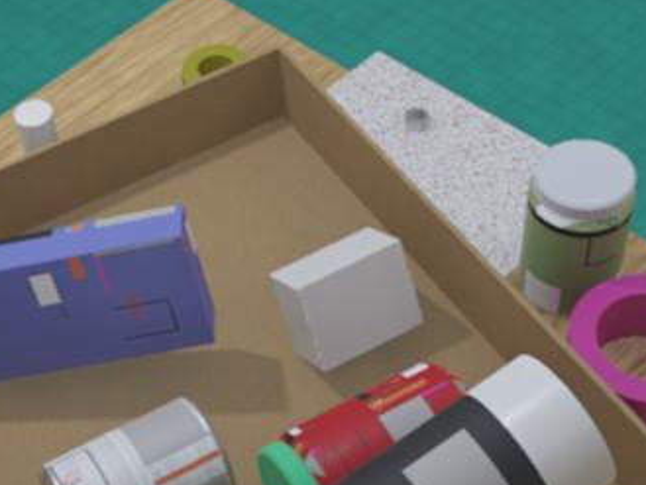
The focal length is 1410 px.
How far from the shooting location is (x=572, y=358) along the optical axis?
91.7 cm

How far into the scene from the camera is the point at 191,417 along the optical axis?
35.01 inches

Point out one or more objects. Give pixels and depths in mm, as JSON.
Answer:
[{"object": "box", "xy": [75, 295], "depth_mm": 941}]

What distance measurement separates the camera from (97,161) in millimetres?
1102

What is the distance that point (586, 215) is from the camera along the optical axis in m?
0.958

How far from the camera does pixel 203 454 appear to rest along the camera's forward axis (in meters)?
0.879

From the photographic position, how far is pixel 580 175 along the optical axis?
972 millimetres
